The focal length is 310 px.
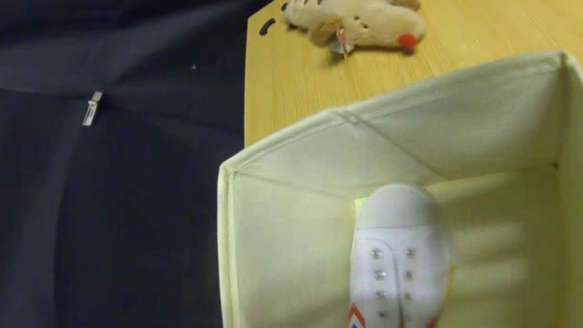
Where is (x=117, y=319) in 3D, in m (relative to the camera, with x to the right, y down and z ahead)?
(-0.397, 0.357, 0.512)

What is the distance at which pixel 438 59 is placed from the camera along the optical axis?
11.57 inches

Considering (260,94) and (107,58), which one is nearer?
(260,94)

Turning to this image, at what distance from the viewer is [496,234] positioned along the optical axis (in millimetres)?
198

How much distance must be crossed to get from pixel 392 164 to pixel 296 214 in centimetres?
8.2

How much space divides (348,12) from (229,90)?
62.5 cm

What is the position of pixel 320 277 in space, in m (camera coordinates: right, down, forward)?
(0.023, 0.103, 0.228)

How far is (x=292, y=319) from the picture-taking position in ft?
0.63

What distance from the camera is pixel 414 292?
8.02 inches

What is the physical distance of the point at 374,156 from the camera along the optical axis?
18.4 cm

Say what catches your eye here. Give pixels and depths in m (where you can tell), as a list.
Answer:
- black booth cloth [59,216]: 0.550 m
- tan plush toy [358,15]: 0.313 m
- cream fabric storage box [451,90]

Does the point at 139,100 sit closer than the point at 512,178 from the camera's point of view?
No

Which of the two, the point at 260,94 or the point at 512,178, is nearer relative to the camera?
the point at 512,178

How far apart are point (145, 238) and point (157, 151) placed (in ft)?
0.88

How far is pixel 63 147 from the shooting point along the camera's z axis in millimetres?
624

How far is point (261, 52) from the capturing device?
0.55 meters

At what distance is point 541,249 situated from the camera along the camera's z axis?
0.17 metres

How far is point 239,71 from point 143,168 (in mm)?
409
